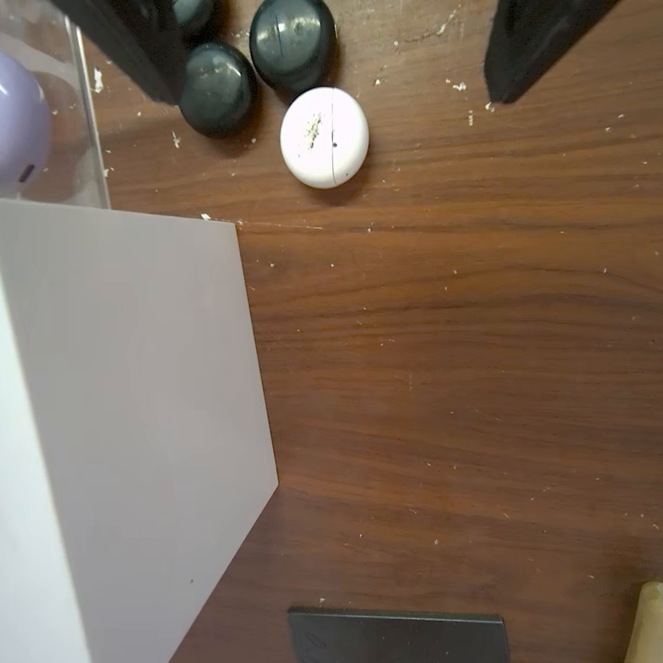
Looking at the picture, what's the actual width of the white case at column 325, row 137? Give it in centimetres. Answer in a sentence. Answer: Side to side, the width of the white case at column 325, row 137 is about 4.9 centimeters.
